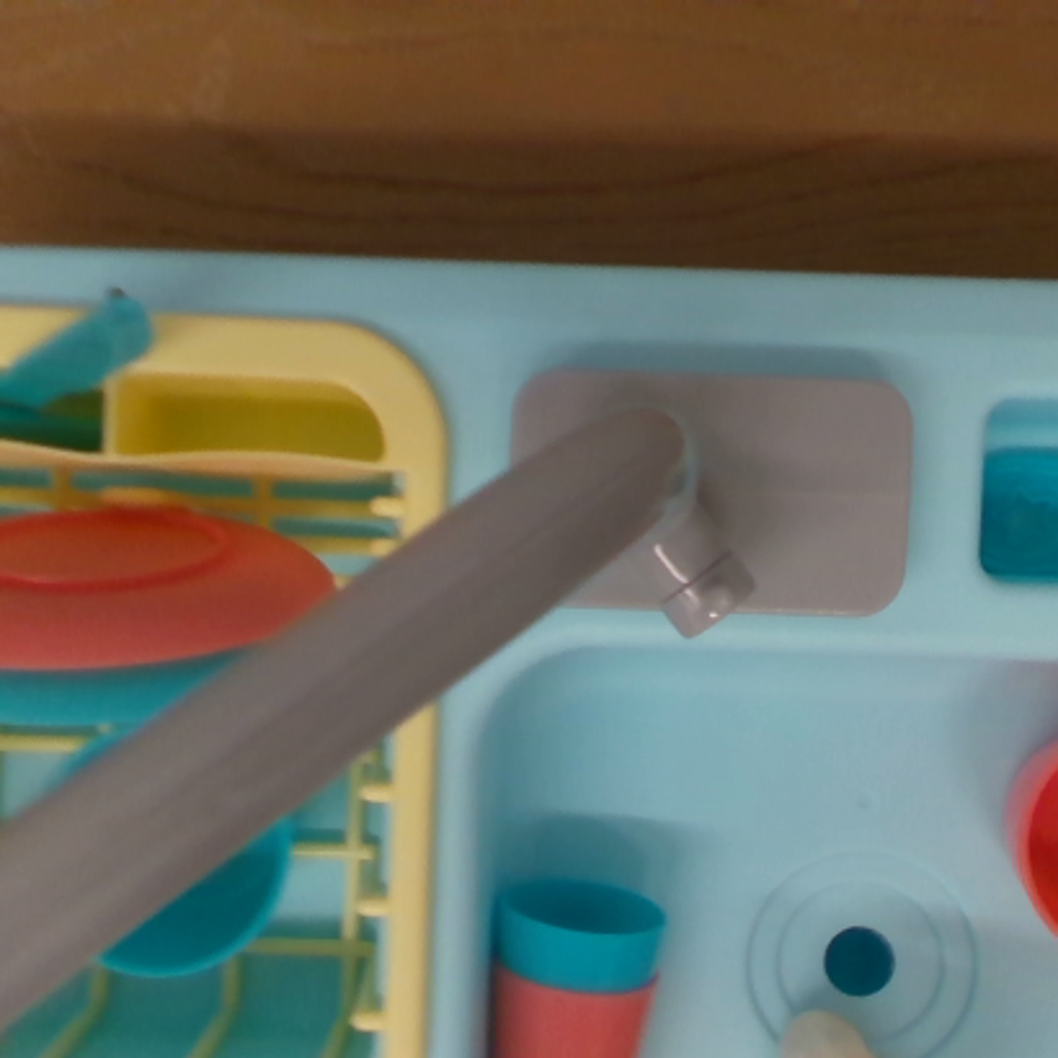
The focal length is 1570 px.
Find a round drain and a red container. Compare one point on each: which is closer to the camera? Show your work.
Round drain: pixel (863, 940), depth ≈ 41.1 cm
Red container: pixel (561, 1043), depth ≈ 37.3 cm
Compare the depths: 37.3 < 41.1
Answer: red container
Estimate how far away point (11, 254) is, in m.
0.36
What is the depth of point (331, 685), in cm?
17.4
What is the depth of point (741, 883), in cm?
40.9
